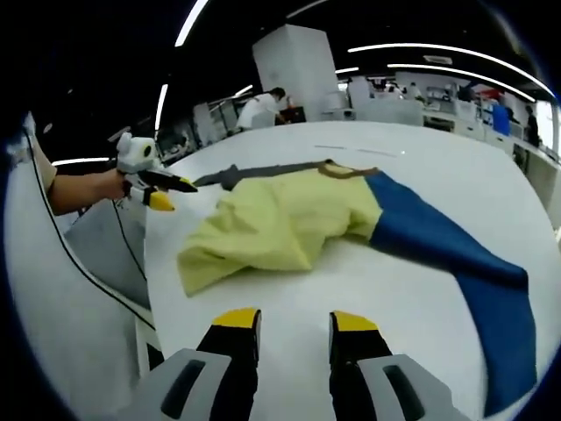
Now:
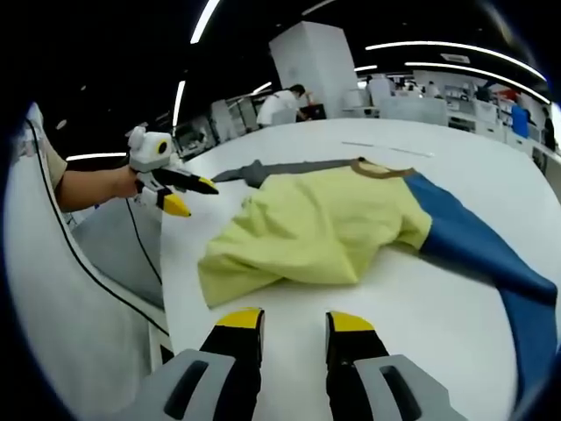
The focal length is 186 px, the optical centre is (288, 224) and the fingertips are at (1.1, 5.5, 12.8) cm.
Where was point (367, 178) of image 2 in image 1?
[330, 178]
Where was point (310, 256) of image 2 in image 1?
[269, 247]
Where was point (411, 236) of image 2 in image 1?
[361, 228]
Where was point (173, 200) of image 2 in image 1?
[159, 197]
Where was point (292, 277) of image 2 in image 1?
[254, 265]
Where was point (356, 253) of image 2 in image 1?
[308, 244]
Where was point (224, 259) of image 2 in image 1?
[199, 251]
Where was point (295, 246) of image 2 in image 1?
[257, 239]
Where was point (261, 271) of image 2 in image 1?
[229, 261]
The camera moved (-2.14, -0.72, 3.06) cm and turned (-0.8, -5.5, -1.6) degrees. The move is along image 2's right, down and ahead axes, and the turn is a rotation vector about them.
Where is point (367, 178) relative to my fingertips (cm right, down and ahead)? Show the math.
Match in image 1: (330, 178)
Lens distortion: too large to triangulate
Depth by eye ≈ 29.2 cm
Right of the camera ≈ 13.5 cm
Down from the camera ≈ -7.9 cm
Offset = (right, down, depth) − fingertips = (13.5, -7.9, 29.2) − (1.1, 5.5, 12.8) = (12.4, -13.4, 16.4) cm
Is that point where the fingertips would close? no
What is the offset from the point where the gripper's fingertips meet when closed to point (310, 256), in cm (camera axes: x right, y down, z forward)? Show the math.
Match in image 1: (269, 247)
Lens distortion: small
With the camera's turn undone = (269, 247) rotated by (0.8, 5.5, 1.6) degrees = (286, 244)
Shift in x = 286 − 310 = -24 px
Pixels from centre = 286 − 288 = -2 px
Depth = (focal length × move right − pixels from centre × move ahead) ÷ shift = (186 × (-2.14) − (-2) × 3.06) ÷ (-24) = (-398.04 − (-6.12)) ÷ (-24) = -391.92 ÷ (-24) = 16.3 cm
Right of the camera = (x − centre x) × depth ÷ focal length = (310 − 288) × 16.3 ÷ 186 = 1.9 cm
Down from the camera = (y − centre y) × depth ÷ focal length = (256 − 224) × 16.3 ÷ 186 = 2.8 cm
Offset = (right, down, depth) − fingertips = (1.9, 2.8, 16.3) − (1.1, 5.5, 12.8) = (0.8, -2.7, 3.5) cm
Is that point where the fingertips would close? no
